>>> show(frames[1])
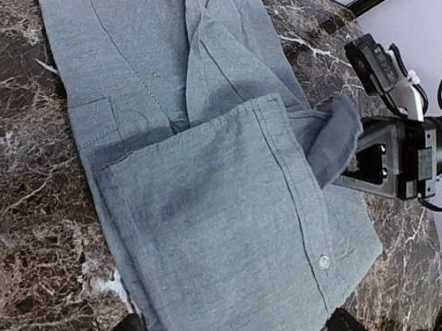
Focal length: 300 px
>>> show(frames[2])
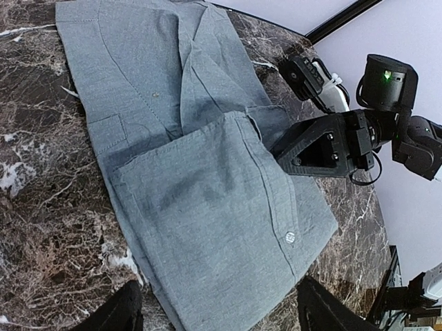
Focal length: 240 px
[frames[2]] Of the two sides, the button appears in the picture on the right.
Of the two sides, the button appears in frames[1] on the right.
